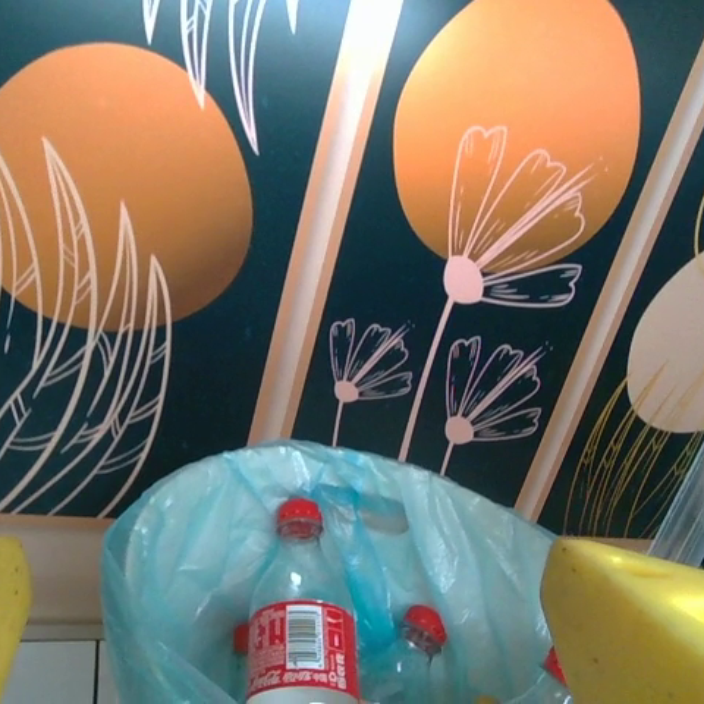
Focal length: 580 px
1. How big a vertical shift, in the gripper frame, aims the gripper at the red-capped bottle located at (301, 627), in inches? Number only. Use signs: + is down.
+7.8
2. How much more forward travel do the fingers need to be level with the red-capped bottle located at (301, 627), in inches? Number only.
5.8
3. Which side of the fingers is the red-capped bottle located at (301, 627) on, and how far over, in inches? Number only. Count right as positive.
+0.4
